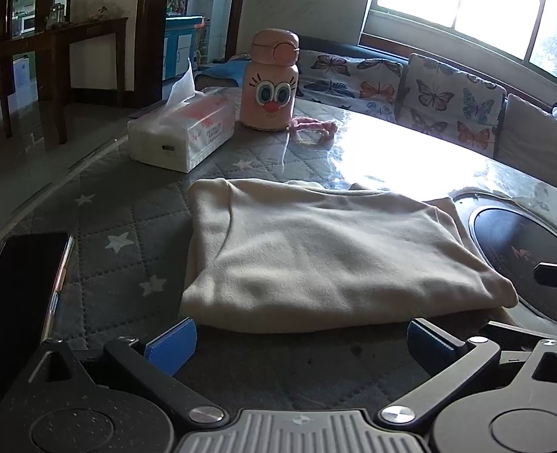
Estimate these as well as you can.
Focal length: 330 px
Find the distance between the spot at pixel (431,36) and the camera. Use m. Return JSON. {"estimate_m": 2.04}
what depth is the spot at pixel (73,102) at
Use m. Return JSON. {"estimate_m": 2.49}
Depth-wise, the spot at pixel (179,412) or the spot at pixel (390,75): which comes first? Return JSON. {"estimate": "spot at pixel (179,412)"}
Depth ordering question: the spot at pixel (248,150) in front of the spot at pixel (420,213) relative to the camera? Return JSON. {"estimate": false}
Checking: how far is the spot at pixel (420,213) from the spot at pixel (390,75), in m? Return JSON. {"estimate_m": 1.61}
